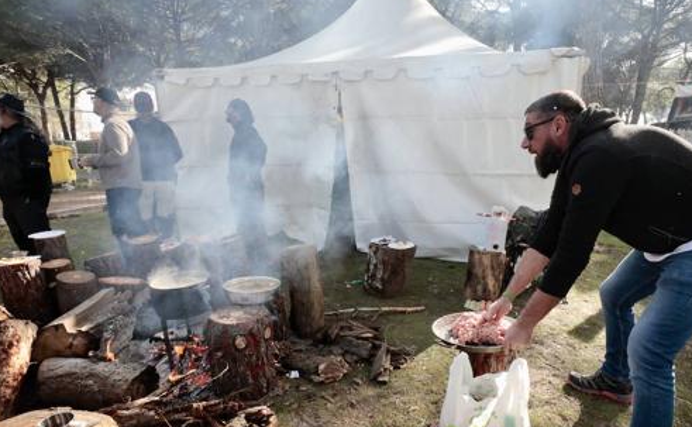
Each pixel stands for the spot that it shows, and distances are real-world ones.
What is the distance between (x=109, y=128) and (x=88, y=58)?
17775mm

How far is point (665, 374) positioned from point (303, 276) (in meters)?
3.07

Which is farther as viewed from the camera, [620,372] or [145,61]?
[145,61]

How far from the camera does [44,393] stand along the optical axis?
319 cm

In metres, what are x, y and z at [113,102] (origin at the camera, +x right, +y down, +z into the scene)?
(-2.89, -1.38, 5.62)

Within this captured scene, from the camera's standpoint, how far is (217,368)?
10.7ft

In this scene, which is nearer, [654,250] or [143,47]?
[654,250]

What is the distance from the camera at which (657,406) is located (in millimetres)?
1968

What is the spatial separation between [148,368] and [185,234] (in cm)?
473

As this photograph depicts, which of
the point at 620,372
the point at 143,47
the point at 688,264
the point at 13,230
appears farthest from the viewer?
the point at 143,47

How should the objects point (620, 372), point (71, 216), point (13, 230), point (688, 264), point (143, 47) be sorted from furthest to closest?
point (143, 47) → point (71, 216) → point (13, 230) → point (620, 372) → point (688, 264)

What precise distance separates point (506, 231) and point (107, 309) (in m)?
4.59

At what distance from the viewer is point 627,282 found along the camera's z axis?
8.44 ft

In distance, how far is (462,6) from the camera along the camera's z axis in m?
19.1

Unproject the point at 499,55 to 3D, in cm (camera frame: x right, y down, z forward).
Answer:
(208, -211, 563)

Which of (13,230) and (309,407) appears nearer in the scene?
(309,407)

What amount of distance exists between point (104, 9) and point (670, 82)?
127 ft

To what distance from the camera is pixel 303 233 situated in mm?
7438

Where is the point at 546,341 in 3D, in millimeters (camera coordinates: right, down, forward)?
(2003, 1285, 3987)

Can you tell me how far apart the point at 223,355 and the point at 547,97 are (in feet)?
9.27

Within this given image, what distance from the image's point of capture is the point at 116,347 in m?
3.69

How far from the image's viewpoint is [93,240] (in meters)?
8.42

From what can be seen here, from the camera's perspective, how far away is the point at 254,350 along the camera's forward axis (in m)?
3.26
